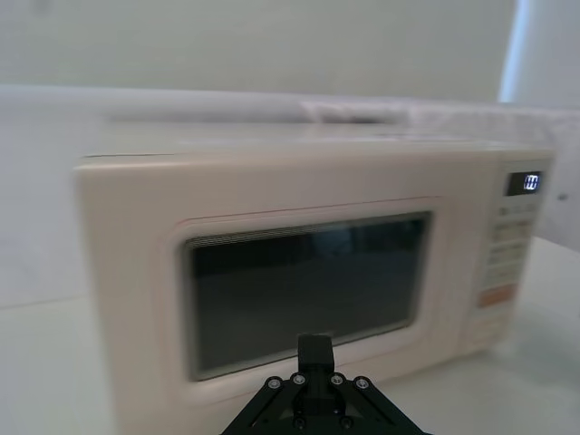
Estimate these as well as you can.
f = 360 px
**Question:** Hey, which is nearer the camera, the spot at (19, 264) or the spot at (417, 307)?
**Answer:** the spot at (417, 307)

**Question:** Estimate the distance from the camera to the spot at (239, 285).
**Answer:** 0.272 metres

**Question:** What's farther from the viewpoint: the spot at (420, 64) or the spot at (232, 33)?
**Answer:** the spot at (420, 64)

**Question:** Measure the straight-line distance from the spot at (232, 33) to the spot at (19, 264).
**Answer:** 0.471 metres

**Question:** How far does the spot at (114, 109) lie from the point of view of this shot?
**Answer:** 0.461 metres

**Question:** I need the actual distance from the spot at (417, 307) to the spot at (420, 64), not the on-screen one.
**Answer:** 0.620 metres

